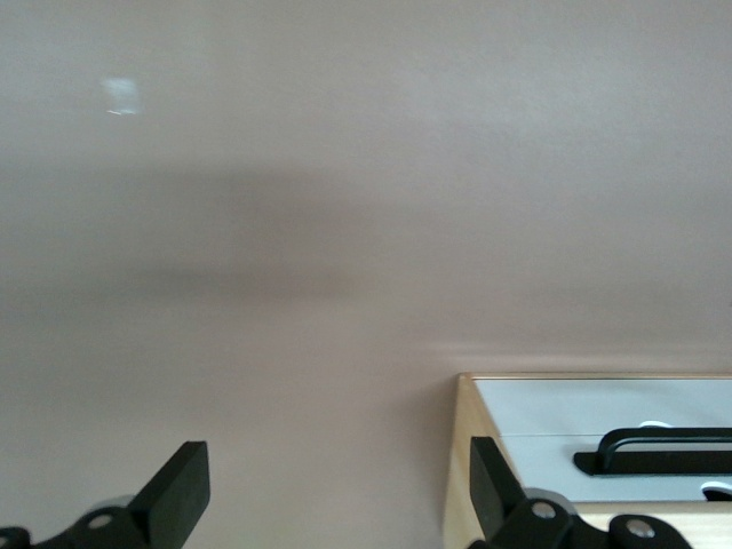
The front-to-back separation from the point at [257, 65] back to the point at [381, 445] is 5.6 in.
The front-to-back separation from the point at [681, 166] back to the point at [238, 499] is 4.3 in.
Seen from the camera, the point at [699, 319] lies at a depth of 20.1 in.
The range from the camera to the point at [61, 263] is 18.0 in.
The vector from the point at [61, 263] to the point at [238, 499] has a length of 13.9 in.
The straight-line distance between the point at [699, 319] and the point at [381, 445] is 15.9 in.
The Euclidean distance from the point at [257, 65] to the point at [461, 312] measures 12.8 in.
The point at [461, 312] sits 19.5 in from the camera.
